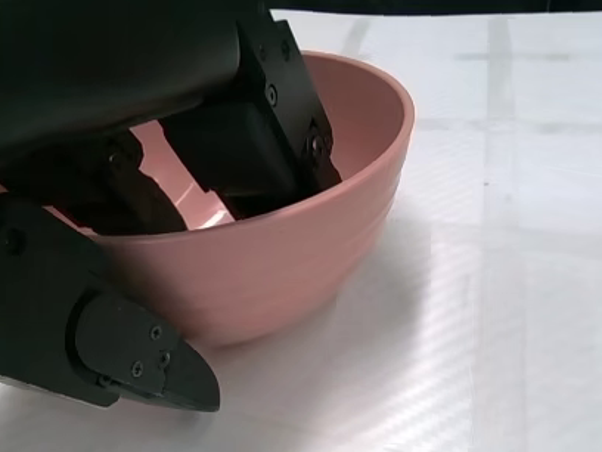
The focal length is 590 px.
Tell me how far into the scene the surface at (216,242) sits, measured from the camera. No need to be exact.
119 mm
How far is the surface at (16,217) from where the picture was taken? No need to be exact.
88 mm
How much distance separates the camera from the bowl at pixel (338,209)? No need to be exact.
130 mm
